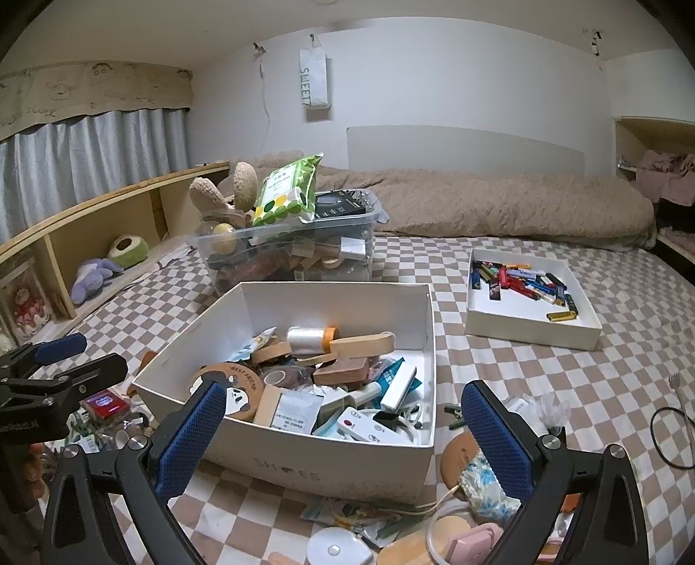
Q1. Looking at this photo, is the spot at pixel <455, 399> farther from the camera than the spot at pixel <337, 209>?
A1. no

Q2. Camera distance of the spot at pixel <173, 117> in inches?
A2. 42.0 inches

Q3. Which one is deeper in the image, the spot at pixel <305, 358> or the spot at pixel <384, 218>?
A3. the spot at pixel <384, 218>

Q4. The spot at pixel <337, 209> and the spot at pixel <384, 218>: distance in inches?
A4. 3.9 inches

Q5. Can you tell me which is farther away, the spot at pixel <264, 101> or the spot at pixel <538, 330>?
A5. the spot at pixel <264, 101>

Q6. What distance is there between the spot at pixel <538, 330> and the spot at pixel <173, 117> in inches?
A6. 66.4 inches

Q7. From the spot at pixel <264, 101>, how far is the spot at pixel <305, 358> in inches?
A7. 49.2 inches

